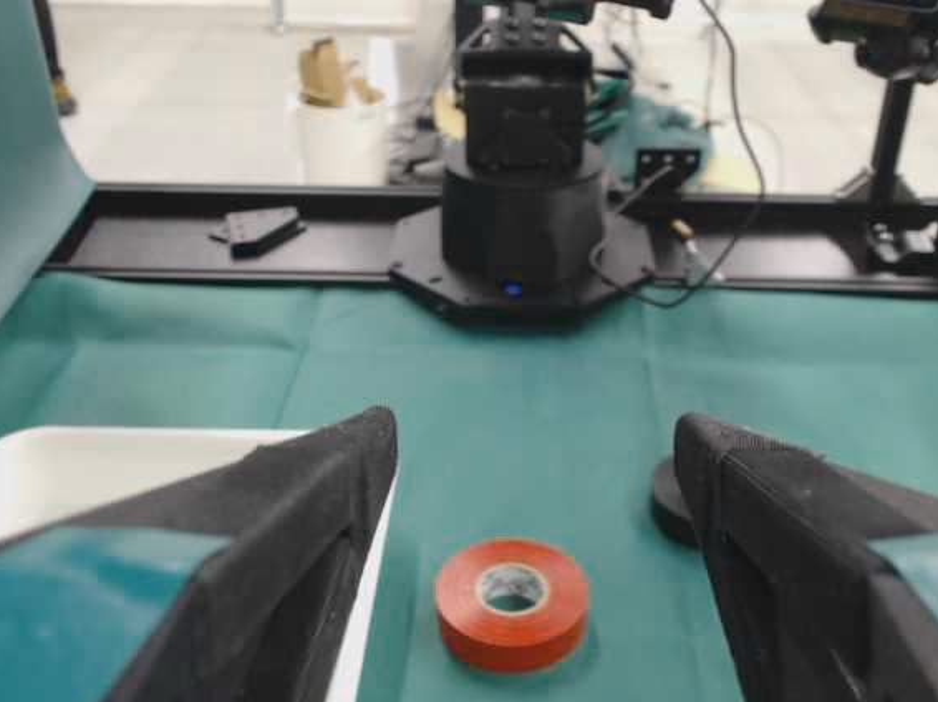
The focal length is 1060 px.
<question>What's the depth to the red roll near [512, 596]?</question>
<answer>53.6 centimetres.</answer>
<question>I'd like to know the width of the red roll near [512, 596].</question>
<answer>7.2 centimetres.</answer>
